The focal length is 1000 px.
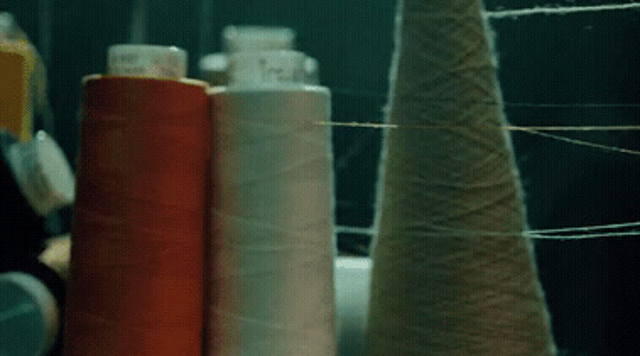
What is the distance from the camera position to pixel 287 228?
0.48m

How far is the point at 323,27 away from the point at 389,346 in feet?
0.68

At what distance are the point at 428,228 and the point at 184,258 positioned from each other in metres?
0.12

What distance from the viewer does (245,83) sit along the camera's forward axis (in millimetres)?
495

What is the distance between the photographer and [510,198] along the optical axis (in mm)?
502

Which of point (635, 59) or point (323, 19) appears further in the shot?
point (323, 19)

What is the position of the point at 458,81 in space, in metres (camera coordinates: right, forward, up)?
(0.07, 0.49, 0.05)

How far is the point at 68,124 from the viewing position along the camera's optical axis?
0.70 m

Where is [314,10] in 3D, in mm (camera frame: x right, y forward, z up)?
(-3, 616, 102)

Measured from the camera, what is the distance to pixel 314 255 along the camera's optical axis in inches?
18.9

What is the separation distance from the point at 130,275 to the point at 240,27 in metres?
0.24

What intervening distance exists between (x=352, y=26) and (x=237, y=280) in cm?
18

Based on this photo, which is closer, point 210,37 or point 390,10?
point 390,10

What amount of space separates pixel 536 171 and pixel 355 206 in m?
0.10

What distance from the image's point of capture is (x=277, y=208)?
18.7 inches

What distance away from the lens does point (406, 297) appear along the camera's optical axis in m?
0.50

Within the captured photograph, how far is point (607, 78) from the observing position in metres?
0.48

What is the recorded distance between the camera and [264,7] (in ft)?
2.19

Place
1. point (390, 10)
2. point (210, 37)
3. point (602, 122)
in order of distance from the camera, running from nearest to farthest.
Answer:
point (602, 122) → point (390, 10) → point (210, 37)

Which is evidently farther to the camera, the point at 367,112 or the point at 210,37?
the point at 210,37

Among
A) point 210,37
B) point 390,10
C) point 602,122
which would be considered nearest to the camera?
point 602,122

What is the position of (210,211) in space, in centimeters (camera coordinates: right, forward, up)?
(-5, 49, -2)

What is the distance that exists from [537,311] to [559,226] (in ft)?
0.16
